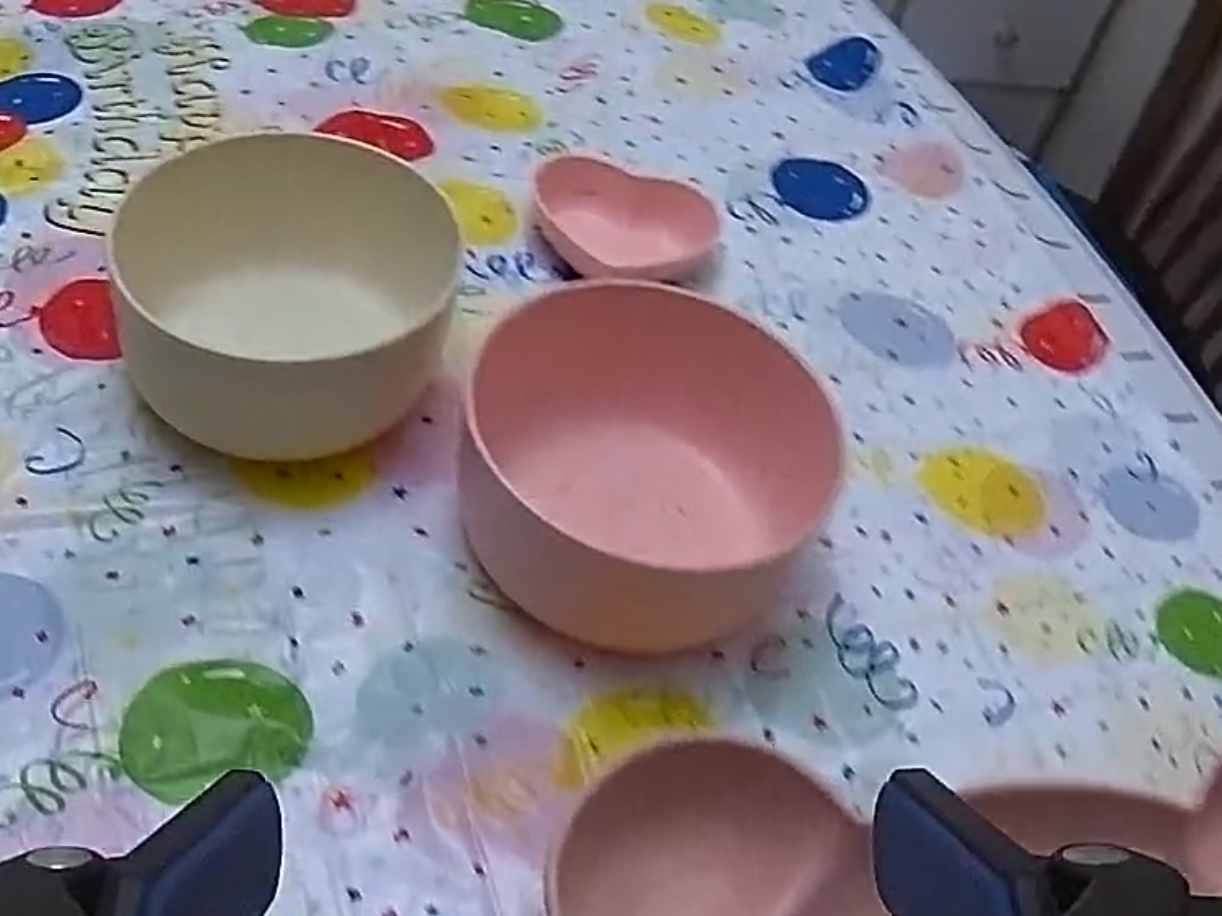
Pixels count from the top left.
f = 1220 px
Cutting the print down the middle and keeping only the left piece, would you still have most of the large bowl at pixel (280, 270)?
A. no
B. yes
B

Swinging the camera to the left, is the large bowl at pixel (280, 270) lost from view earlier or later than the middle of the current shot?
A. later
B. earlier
A

